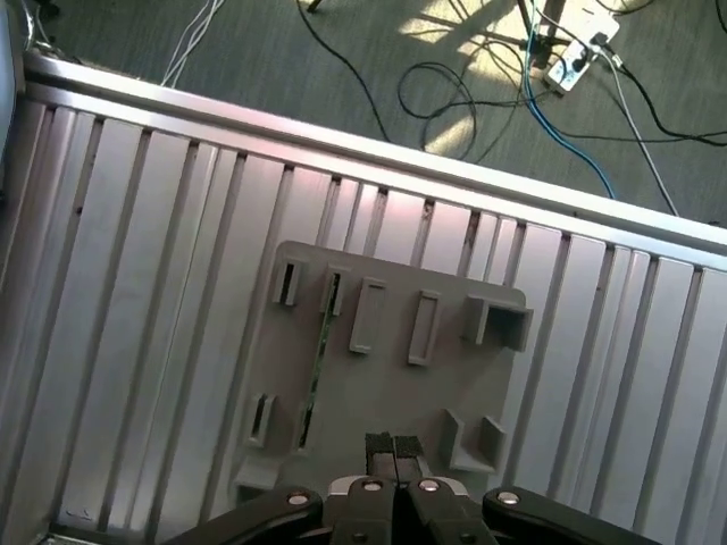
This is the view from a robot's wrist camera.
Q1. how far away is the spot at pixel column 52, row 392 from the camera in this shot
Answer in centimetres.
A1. 35.9 cm, roughly.

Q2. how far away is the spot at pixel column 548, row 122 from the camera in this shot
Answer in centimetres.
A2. 123.0 cm, roughly.

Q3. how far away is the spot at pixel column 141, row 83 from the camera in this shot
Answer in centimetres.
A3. 36.3 cm, roughly.

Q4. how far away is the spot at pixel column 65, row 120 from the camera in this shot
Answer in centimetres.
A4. 36.1 cm, roughly.

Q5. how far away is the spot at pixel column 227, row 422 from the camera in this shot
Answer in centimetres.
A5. 36.5 cm, roughly.

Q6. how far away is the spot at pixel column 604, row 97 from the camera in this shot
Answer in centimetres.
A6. 123.5 cm, roughly.

